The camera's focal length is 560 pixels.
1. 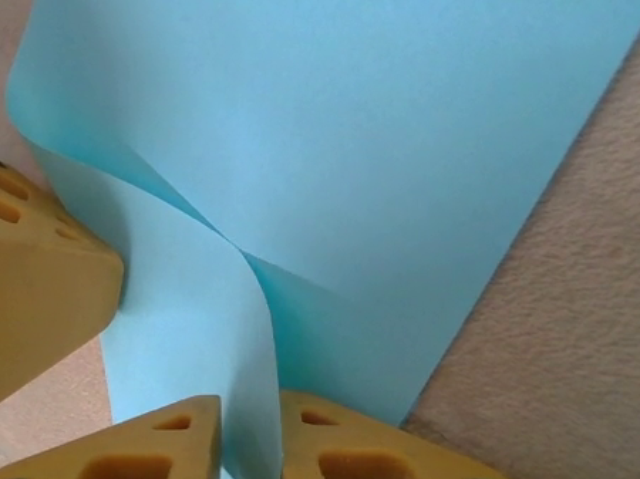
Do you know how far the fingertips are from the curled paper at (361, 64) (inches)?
2.3 inches

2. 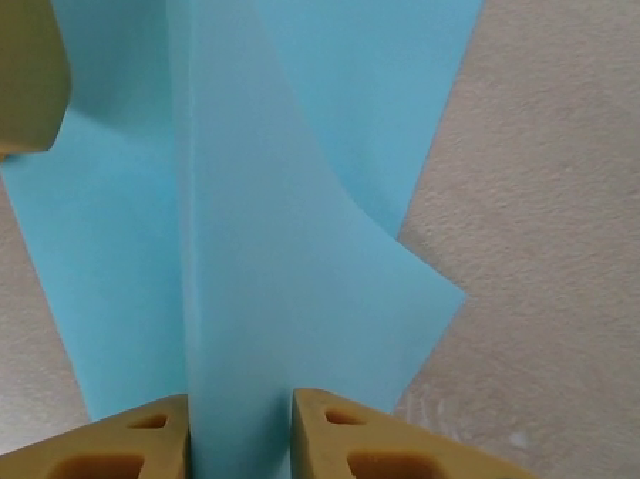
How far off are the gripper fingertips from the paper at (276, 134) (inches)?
2.2 inches

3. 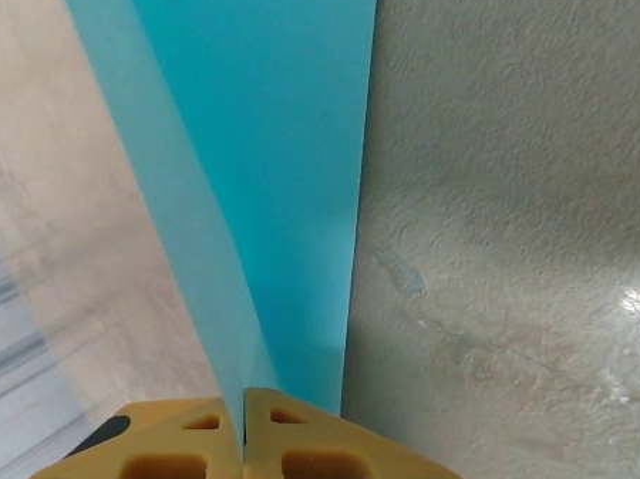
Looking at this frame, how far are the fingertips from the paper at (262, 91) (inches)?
3.0 inches

